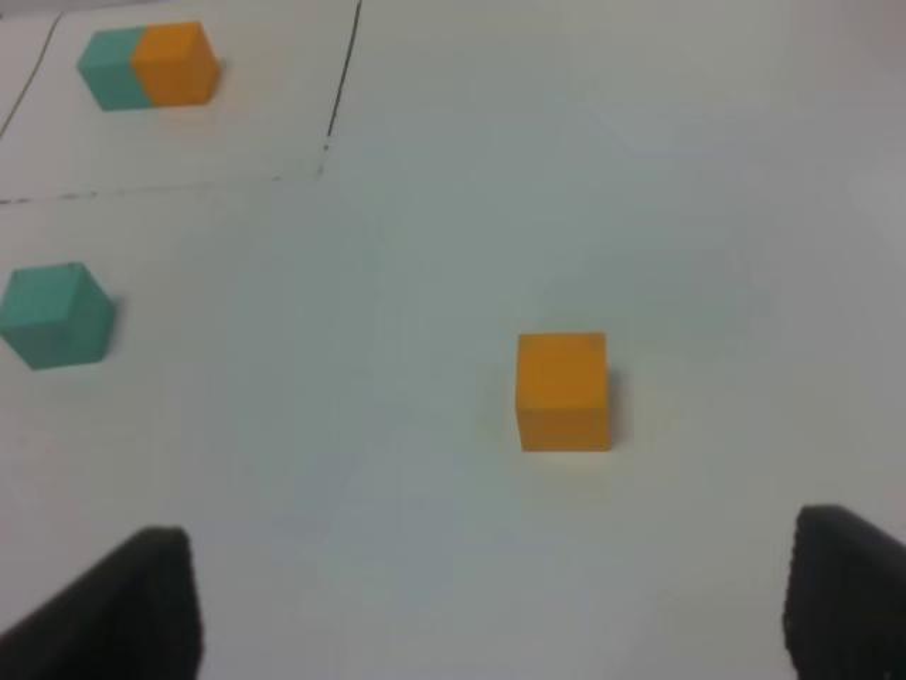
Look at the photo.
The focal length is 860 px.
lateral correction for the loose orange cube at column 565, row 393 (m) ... 0.053 right
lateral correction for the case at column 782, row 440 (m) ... Case not visible.
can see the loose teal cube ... Y.
